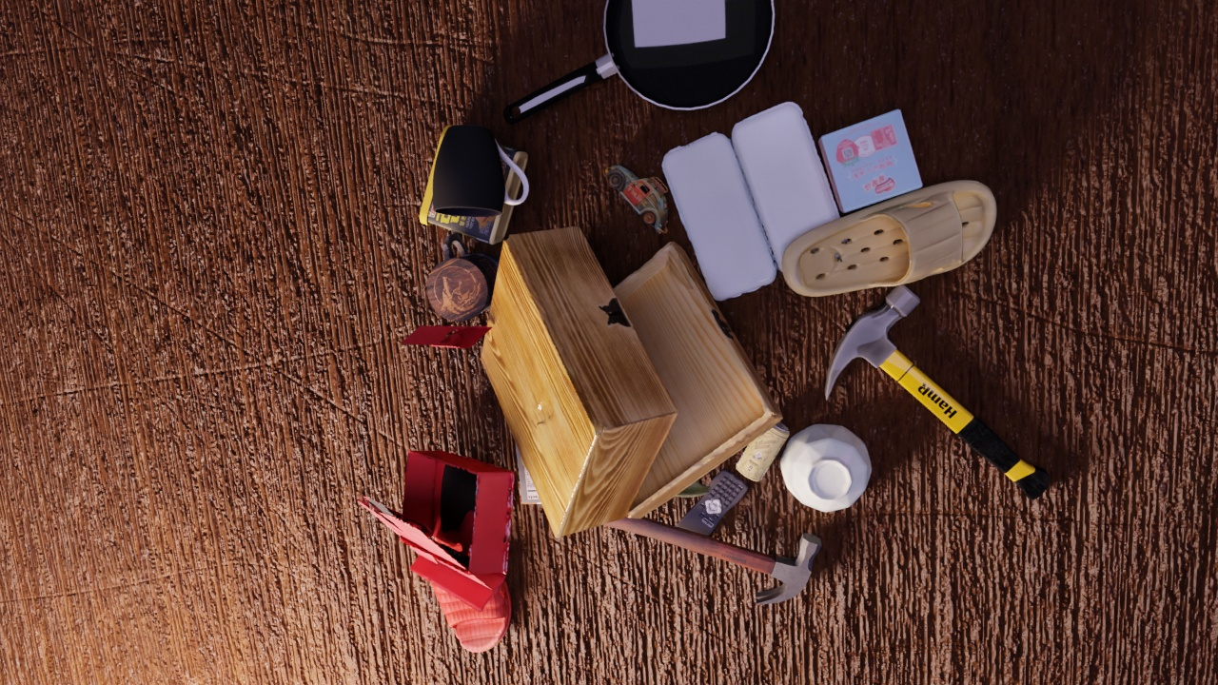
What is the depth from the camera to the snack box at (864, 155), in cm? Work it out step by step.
Edge pixels: (828, 175), (912, 147)
Actual span across the view: about 10.5 cm
Apparent span = sqrt((912 - 828)^2 + (175 - 147)^2) = 89 px
Focal length: about 870 px
Depth = focal length * actual span / apparent span = 870 * 10.5 / 89 = 102.6 cm
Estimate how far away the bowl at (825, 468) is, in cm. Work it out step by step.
Edge pixels: (780, 468), (871, 468)
Actual span across the view: about 11.8 cm
Apparent span = 871 - 780 = 91 px
Depth = focal length * actual span / apparent span = 870 * 11.8 / 91 = 112.8 cm
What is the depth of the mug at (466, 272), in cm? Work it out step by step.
Edge pixels: (481, 254), (449, 322)
Actual span across the view: about 9.9 cm
Apparent span = sqrt((481 - 449)^2 + (322 - 254)^2) = 75 px
Depth = focal length * actual span / apparent span = 870 * 9.9 / 75 = 114.8 cm
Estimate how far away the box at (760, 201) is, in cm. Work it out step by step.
Edge pixels: (708, 134), (768, 285)
Actual span across the view: about 20.3 cm
Apparent span = sqrt((768 - 708)^2 + (285 - 134)^2) = 162 px
Depth = focal length * actual span / apparent span = 870 * 20.3 / 162 = 109.0 cm
